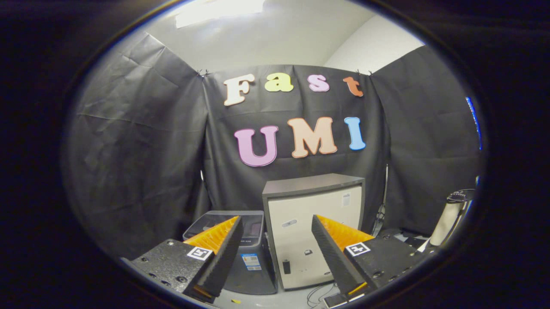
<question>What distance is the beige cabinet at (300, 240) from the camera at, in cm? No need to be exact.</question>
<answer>approx. 44 cm</answer>
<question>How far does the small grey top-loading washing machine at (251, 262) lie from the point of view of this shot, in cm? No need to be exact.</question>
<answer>approx. 43 cm</answer>
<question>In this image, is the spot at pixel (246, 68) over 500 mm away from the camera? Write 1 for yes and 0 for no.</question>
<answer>1</answer>
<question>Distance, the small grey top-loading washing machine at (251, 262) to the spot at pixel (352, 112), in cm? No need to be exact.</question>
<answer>approx. 126 cm</answer>
